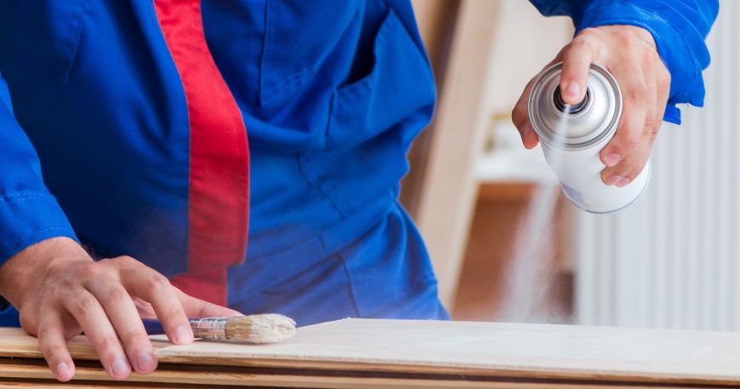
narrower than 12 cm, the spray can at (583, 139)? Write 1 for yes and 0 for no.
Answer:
1
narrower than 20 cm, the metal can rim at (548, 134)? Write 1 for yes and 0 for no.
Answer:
1
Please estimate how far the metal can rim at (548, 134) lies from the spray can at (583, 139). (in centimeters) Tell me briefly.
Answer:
Just about 3 cm.
